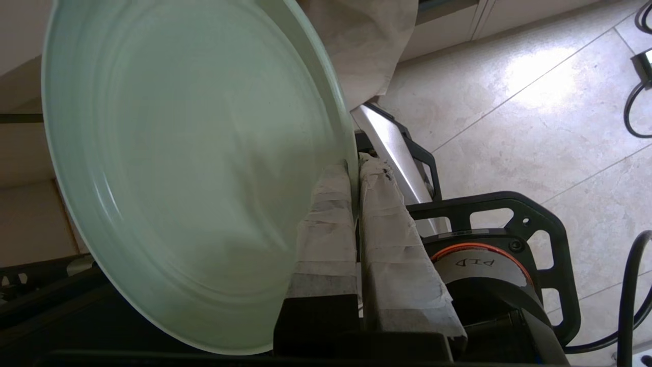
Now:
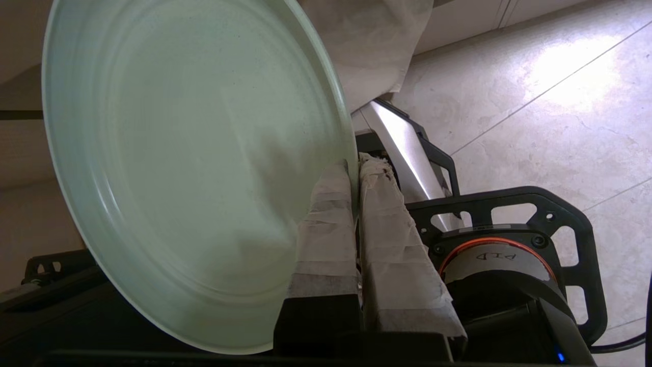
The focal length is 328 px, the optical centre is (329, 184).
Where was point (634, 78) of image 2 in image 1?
[585, 85]
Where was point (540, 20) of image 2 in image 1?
[507, 33]
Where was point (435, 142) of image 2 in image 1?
[418, 141]
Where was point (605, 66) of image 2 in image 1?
[562, 74]
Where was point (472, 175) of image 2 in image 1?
[450, 170]
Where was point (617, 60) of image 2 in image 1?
[571, 70]
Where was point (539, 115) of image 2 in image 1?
[507, 117]
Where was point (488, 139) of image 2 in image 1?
[464, 138]
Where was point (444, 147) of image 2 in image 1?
[426, 145]
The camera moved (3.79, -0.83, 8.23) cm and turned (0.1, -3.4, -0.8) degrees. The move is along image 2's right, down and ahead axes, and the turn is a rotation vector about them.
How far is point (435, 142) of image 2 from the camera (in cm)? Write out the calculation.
Same point in image 1: (418, 141)
Lens distortion: small
With the camera's turn undone = (418, 141) rotated by (-0.1, 3.4, 0.8) degrees = (440, 142)
Parallax in x = 440 - 435 = 5 px, too small to triangulate
Depth by eye ≈ 101.7 cm
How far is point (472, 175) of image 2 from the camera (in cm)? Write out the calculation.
Same point in image 1: (450, 170)
Lens distortion: small
With the camera's turn undone = (450, 170) rotated by (-0.1, 3.4, 0.8) degrees = (473, 172)
Parallax in y = 172 - 175 = -3 px, too small to triangulate
Depth by eye ≈ 100.1 cm
